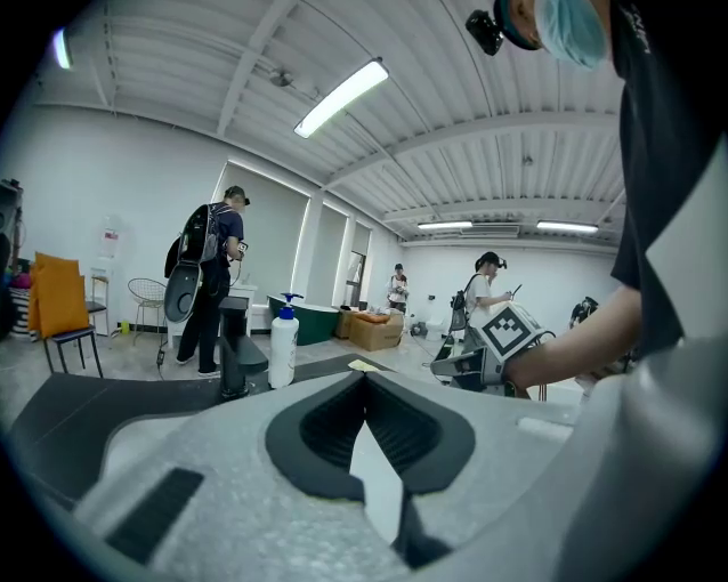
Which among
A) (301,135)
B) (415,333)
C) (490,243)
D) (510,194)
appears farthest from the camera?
(415,333)

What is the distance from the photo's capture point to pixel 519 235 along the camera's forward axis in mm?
3156

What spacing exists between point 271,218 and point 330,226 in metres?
1.269

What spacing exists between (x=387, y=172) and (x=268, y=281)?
2724 millimetres

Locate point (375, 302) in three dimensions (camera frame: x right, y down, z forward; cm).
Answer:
(32.3, 32.5, 463.4)

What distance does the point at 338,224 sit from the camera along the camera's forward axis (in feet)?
11.955

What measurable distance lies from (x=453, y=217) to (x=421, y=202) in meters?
0.907

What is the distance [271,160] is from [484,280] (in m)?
3.344

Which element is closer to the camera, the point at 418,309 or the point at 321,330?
the point at 321,330

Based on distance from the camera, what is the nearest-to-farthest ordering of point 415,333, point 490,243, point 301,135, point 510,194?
point 301,135
point 510,194
point 490,243
point 415,333

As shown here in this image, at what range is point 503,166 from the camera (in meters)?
1.683

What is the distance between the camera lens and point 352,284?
4.386m

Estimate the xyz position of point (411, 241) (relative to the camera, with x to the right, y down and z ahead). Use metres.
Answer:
(1.377, -1.444, 4.798)

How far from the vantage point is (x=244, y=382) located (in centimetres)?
27.3

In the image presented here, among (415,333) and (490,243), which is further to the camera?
(415,333)

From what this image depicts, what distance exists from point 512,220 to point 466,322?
315.1 centimetres

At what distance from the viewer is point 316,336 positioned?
267.2 cm

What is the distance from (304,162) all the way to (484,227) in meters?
3.890

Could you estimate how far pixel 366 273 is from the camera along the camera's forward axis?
4.476m

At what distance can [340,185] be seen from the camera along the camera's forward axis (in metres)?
3.084

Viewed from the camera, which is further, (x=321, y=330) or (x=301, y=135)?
(x=321, y=330)

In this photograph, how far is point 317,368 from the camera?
0.444 m

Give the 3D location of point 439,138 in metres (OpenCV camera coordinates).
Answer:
(0.854, -1.712, 1.454)
